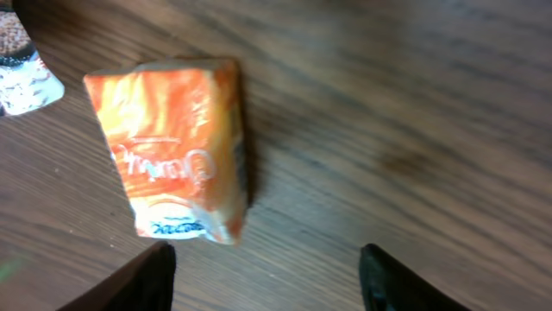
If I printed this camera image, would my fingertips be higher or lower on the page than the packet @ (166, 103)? In the camera image, the fingertips appear lower than the packet @ (166, 103).
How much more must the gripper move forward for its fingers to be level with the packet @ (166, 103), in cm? Around 2.1 cm forward.
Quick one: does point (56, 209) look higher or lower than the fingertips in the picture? In the picture, point (56, 209) appears higher than the fingertips.
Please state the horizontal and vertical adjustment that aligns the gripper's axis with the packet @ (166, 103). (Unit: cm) It's 3.6 cm left and 4.8 cm up in the gripper's frame.
